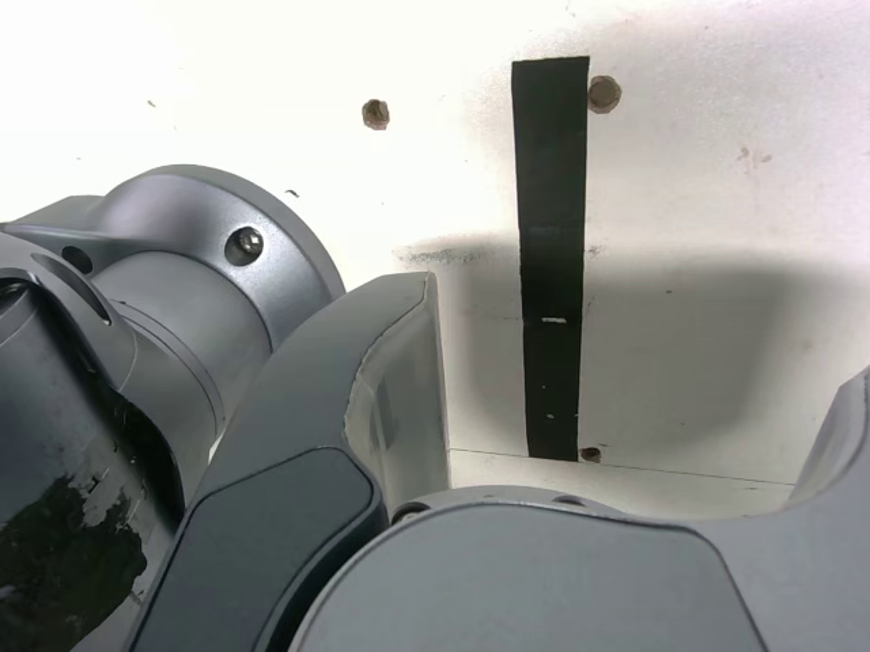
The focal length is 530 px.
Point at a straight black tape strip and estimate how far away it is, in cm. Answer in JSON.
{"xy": [548, 87], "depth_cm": 14.2}
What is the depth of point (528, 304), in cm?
18.1
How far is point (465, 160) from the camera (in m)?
0.158
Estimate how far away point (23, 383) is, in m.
0.109
